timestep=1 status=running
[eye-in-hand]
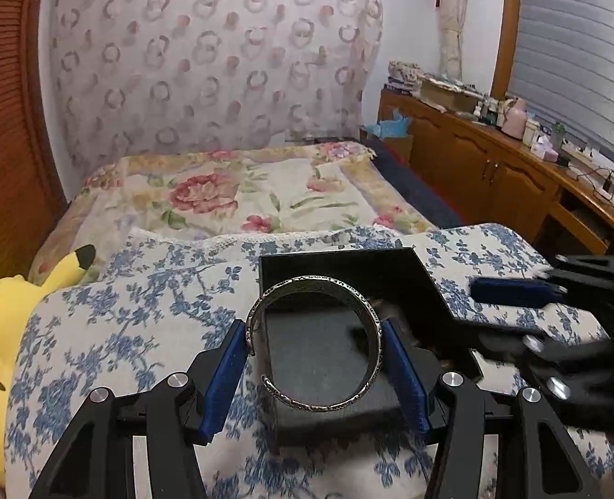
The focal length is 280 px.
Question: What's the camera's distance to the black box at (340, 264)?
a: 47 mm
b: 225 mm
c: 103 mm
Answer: b

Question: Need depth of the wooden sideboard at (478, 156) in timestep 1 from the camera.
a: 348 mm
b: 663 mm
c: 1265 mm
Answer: c

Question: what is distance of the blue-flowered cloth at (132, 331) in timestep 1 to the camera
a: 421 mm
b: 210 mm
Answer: b

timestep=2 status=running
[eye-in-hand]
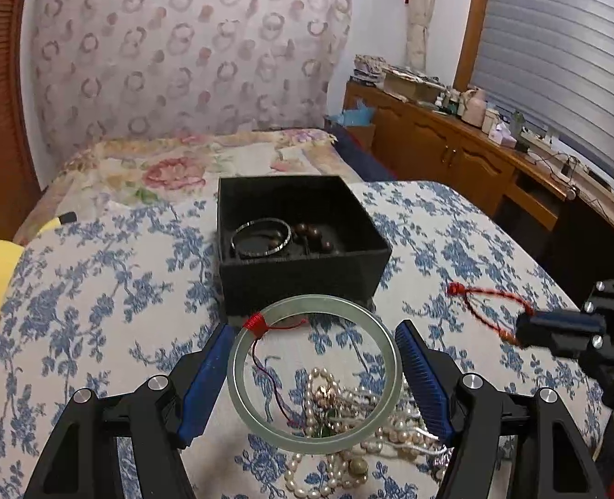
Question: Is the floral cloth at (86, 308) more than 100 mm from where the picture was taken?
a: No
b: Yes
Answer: b

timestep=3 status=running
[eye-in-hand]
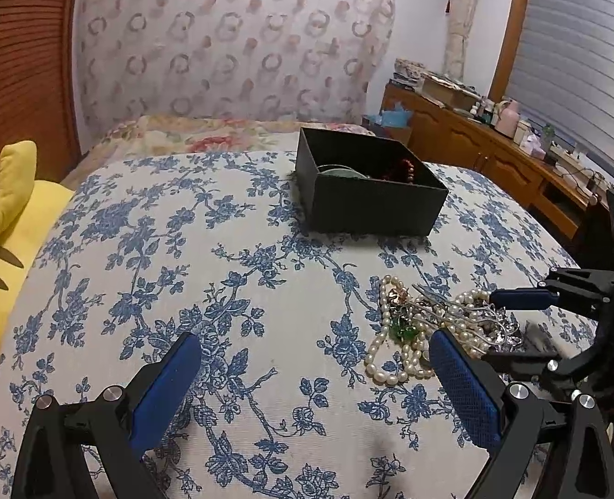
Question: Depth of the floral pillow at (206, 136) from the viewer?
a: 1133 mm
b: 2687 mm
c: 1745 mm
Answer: a

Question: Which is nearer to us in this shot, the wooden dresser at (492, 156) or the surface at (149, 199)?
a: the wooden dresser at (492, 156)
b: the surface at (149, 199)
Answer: b

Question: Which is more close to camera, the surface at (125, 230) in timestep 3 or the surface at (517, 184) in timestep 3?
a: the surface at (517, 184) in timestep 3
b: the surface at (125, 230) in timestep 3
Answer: b

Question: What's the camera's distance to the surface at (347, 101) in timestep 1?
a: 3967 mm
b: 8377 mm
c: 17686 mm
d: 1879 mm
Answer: d

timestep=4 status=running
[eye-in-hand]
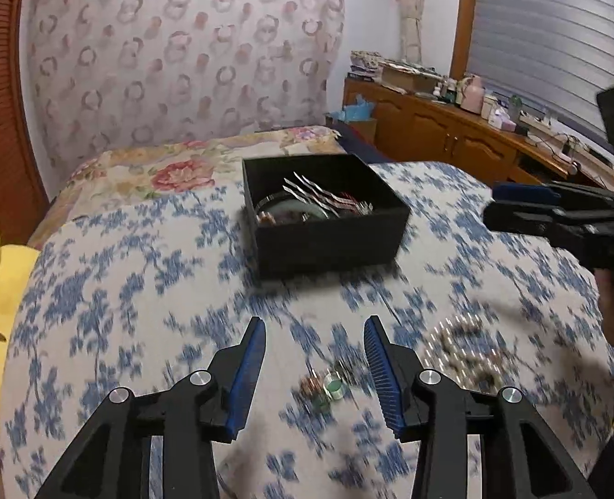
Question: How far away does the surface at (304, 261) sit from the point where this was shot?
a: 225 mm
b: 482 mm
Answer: a

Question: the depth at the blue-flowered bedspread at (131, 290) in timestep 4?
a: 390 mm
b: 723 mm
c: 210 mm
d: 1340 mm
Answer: c

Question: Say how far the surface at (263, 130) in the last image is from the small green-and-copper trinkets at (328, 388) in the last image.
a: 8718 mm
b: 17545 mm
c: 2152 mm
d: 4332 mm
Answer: c

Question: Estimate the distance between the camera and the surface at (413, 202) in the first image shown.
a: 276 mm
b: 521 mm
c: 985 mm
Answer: c

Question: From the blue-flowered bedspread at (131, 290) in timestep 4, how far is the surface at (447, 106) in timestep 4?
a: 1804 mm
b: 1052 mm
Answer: a

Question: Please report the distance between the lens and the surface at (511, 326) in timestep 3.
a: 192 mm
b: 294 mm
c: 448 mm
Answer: a

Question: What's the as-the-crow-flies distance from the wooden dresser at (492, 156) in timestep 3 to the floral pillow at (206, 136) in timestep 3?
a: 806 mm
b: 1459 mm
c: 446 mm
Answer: b

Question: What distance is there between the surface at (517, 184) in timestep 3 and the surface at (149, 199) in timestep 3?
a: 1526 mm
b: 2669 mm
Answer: a

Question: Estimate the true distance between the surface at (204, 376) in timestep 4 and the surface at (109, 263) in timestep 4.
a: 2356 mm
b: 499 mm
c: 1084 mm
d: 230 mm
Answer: d

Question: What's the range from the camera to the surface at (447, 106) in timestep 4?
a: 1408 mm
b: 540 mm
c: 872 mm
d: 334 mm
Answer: a

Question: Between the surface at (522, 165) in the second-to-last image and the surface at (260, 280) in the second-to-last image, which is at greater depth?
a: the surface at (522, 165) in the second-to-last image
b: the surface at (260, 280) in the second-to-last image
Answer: a

